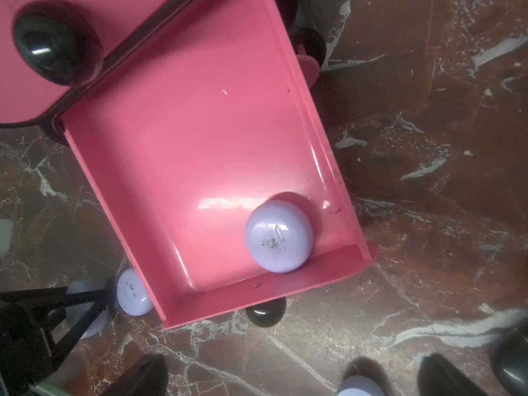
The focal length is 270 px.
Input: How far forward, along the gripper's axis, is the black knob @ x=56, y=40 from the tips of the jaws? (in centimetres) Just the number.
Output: 6.5
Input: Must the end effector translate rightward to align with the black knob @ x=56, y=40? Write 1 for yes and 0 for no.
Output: 0
